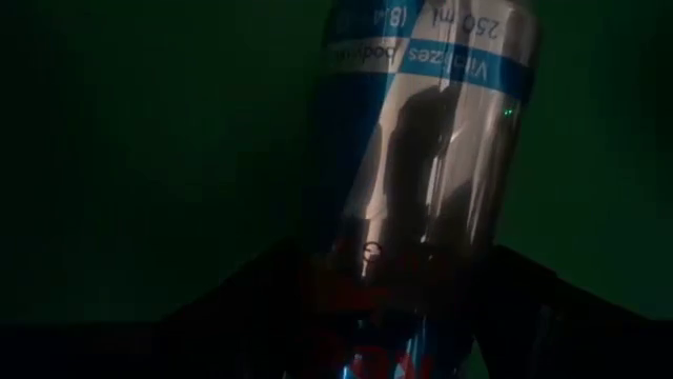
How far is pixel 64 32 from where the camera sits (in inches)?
3.95

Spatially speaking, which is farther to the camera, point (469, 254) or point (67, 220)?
point (67, 220)

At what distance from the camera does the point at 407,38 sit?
0.067 meters

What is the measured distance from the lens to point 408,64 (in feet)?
0.222

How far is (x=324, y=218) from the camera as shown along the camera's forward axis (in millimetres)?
75

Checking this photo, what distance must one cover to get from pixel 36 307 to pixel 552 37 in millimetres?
203

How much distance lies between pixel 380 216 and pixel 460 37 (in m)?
0.039

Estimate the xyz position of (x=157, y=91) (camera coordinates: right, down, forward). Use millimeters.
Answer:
(-57, -32, 105)

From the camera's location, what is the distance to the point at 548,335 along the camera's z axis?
0.197ft

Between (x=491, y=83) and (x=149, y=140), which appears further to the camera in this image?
(x=149, y=140)

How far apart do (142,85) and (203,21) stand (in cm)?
2.8

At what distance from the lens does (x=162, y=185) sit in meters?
0.108

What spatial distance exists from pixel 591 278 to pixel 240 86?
0.520ft

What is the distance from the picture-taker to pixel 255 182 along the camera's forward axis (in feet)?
0.370

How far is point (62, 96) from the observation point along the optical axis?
10.1 cm

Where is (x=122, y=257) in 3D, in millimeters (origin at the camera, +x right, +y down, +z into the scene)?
(-69, 21, 108)

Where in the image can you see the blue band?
[463, 57]

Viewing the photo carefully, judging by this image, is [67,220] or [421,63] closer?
[421,63]
